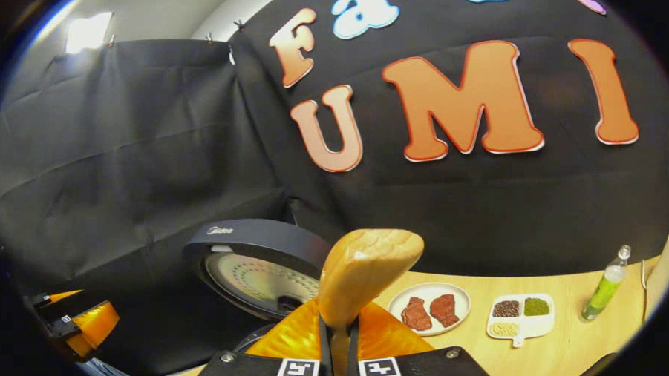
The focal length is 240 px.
camera range to the plate seen at x=430, y=308 (inches): 19.1
